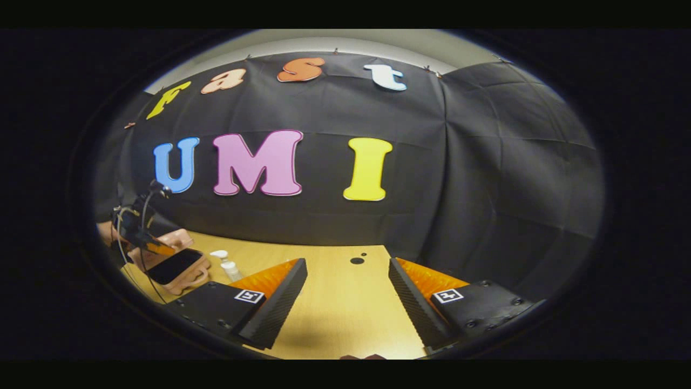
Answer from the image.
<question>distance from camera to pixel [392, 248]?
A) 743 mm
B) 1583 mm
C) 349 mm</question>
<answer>A</answer>
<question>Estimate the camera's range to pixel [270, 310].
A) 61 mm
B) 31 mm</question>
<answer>A</answer>
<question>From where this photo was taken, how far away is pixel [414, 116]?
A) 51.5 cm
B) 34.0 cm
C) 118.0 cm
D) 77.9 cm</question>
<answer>A</answer>
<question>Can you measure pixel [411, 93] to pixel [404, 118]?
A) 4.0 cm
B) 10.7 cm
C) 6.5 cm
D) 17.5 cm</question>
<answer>D</answer>
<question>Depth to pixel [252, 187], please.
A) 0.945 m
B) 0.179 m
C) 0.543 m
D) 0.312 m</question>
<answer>C</answer>
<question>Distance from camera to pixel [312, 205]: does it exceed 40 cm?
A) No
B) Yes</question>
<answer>B</answer>
